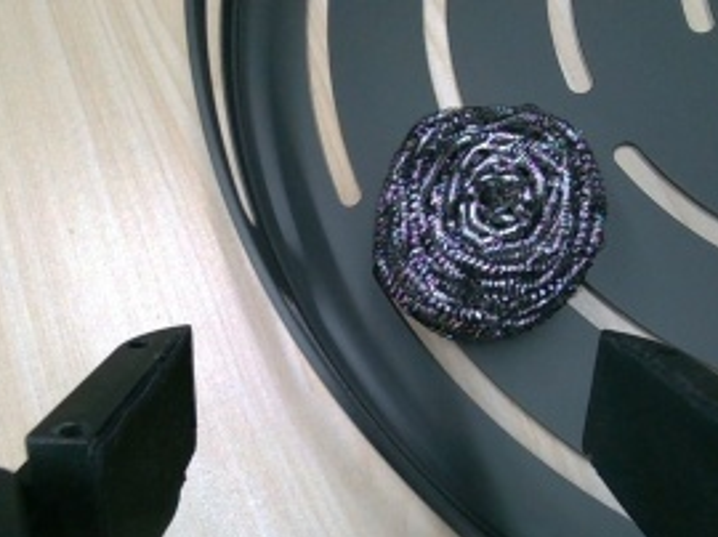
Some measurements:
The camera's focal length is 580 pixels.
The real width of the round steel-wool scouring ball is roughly 5.4 centimetres.
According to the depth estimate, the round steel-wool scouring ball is 13.8 centimetres from the camera.
